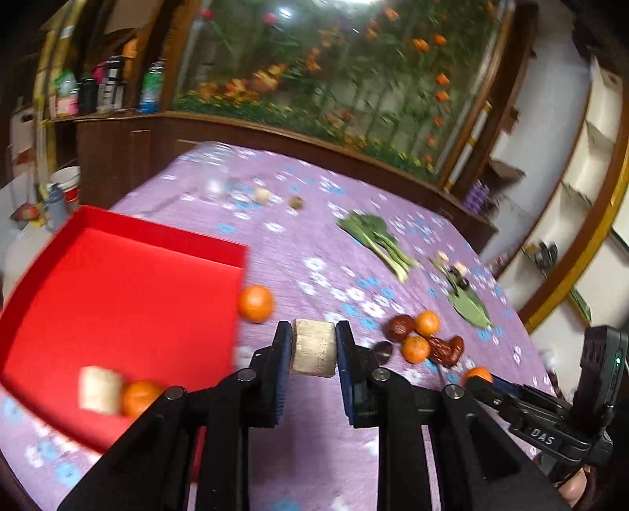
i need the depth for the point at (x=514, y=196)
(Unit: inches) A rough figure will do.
52 in
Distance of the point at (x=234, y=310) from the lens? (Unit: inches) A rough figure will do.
9 in
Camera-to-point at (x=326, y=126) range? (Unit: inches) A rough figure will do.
48 in
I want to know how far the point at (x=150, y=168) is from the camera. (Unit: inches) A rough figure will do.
45 in
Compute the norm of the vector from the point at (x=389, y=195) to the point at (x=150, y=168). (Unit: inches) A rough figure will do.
54 in
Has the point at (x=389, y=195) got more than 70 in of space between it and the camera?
Nope
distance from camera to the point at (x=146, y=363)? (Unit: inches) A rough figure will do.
6 in
